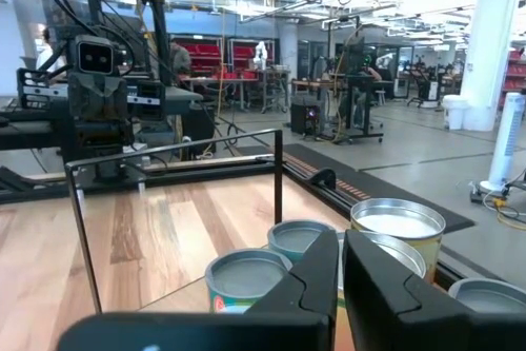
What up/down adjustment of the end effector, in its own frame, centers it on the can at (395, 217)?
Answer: 5.3 cm down.
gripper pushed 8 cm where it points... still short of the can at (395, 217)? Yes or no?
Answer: Yes.
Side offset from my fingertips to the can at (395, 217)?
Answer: 5.5 cm to the right.
